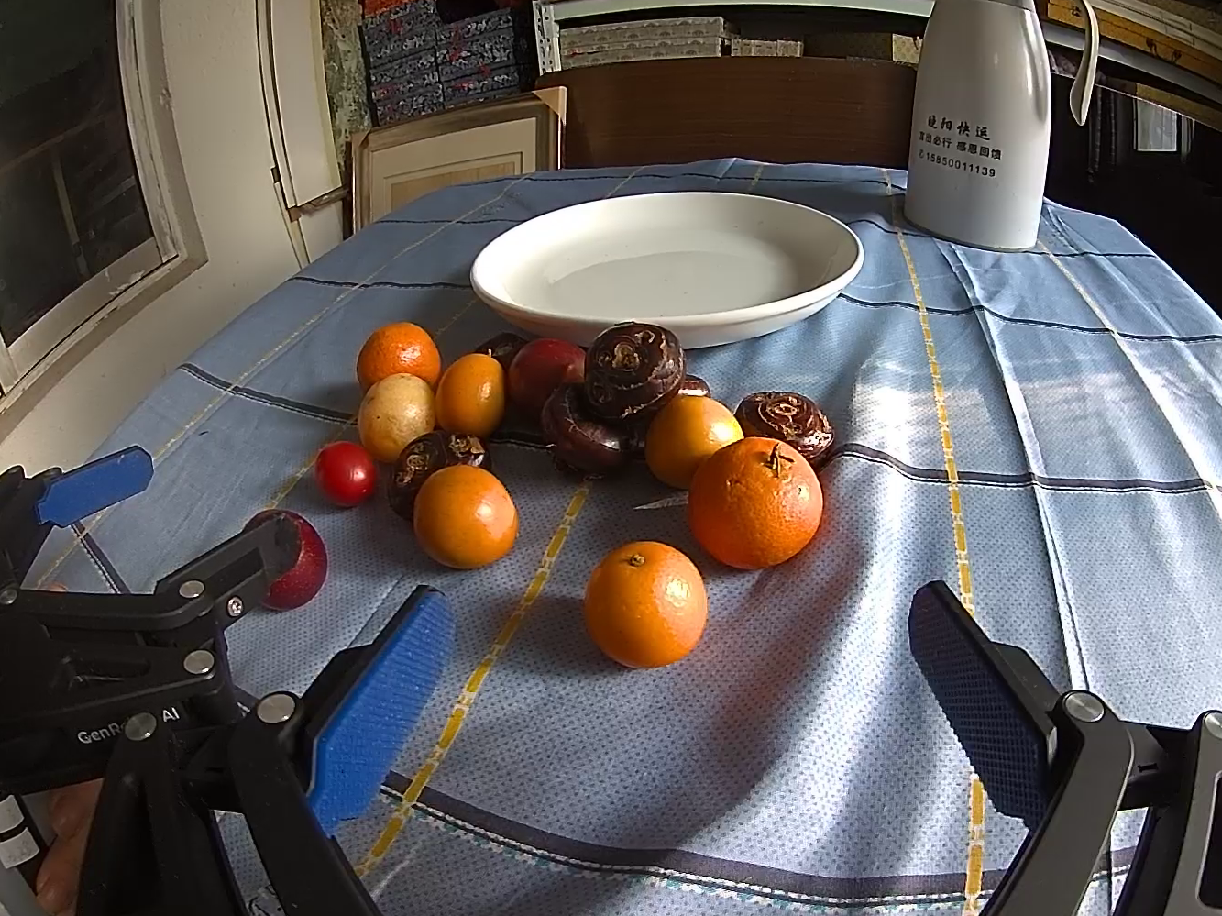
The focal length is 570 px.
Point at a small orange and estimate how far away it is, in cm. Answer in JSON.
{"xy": [646, 592], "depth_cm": 15.0}
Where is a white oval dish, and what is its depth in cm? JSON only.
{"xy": [718, 270], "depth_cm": 39.0}
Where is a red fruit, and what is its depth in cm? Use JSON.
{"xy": [346, 477], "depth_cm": 21.4}
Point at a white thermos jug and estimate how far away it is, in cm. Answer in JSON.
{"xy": [983, 88], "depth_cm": 37.1}
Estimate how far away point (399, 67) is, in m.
1.230
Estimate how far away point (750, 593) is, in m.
0.183
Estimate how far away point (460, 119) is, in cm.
120.8
